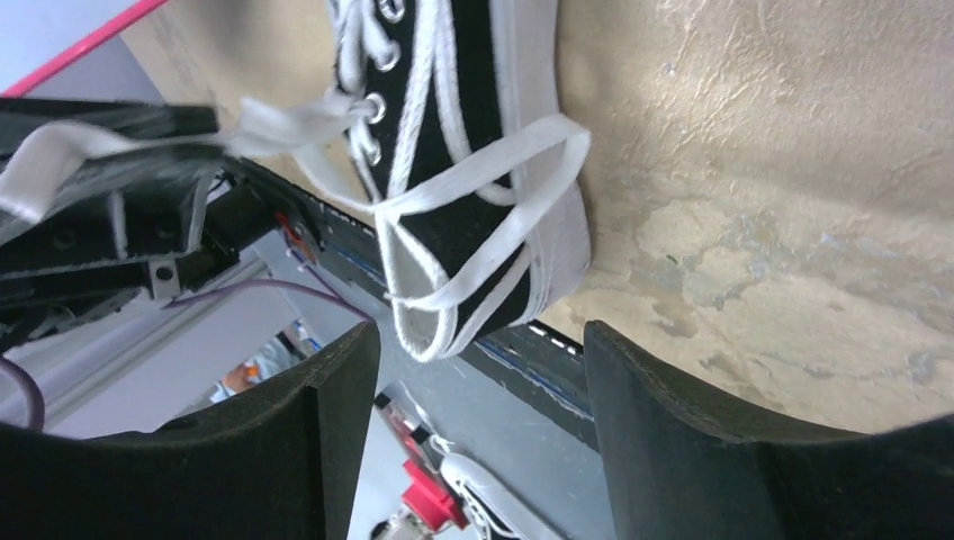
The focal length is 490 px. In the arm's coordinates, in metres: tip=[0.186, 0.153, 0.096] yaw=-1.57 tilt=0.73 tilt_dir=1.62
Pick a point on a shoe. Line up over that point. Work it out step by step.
Shoe: at (468, 149)
Going straight down, the gripper lands at: (630, 184)
Offset right in the picture ≈ -0.031 m
Offset up in the picture ≈ 0.034 m
Picture right, in the arm's axes = (cos(yaw), sin(yaw)) = (cos(-1.57), sin(-1.57)) = (0.001, -1.000)
Picture up, in the arm's axes = (-sin(yaw), cos(yaw)) = (1.000, 0.001)
Move = offset right × picture right + offset up × picture up = -0.031 × (0.001, -1.000) + 0.034 × (1.000, 0.001) = (0.034, 0.031) m
New position = tip + move = (0.186, 0.153) + (0.034, 0.031) = (0.220, 0.184) m
Length of the move = √(0.034² + 0.031²) = 0.046 m
Already lined up (within 0.02 m)? 0.046 ≥ 0.02, so no
